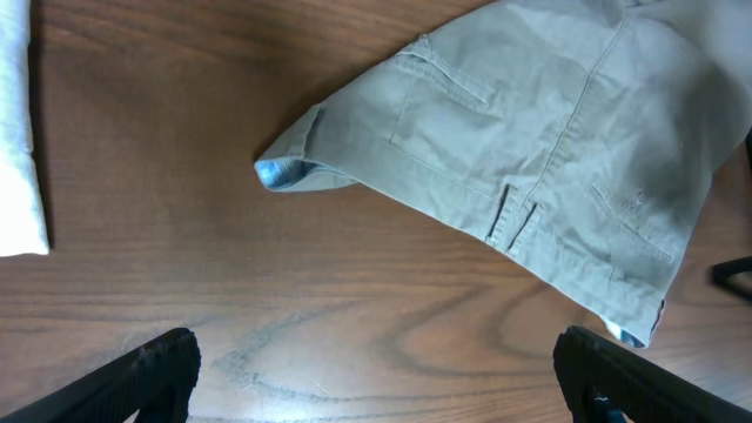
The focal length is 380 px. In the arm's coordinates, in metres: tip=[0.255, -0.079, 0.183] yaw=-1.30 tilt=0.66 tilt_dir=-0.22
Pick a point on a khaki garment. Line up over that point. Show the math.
Khaki garment: pixel (546, 125)
Spot straight below the gripper: (284, 287)
Error right in the image ≈ 0.234 m
Error up in the image ≈ 0.147 m
Image right, in the arm's axes = (cos(yaw), sin(yaw)) = (cos(-1.30), sin(-1.30)) = (0.267, -0.964)
Image up, in the arm's axes = (-sin(yaw), cos(yaw)) = (0.964, 0.267)
Move = error right * image right + error up * image up = 0.234 * (0.267, -0.964) + 0.147 * (0.964, 0.267) = (0.204, -0.186) m
Target = tip + move = (0.255, -0.079) + (0.204, -0.186) = (0.459, -0.265) m
Length of the move = sqrt(0.204^2 + (-0.186)^2) = 0.276 m
Lined up already (within 0.02 m)? 0.276 >= 0.02, so no
